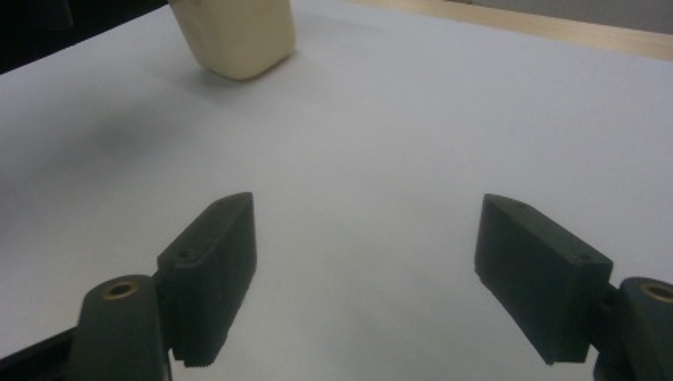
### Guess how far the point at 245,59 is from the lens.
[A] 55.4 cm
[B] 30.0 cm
[B] 30.0 cm

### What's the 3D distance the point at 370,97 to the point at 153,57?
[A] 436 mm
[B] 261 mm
[B] 261 mm

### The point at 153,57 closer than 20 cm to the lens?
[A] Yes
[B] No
[B] No

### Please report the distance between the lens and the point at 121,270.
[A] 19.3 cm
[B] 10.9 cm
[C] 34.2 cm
[A] 19.3 cm

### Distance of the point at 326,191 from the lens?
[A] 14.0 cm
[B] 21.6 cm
[B] 21.6 cm

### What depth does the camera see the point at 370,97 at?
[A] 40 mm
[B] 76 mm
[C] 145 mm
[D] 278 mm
[D] 278 mm

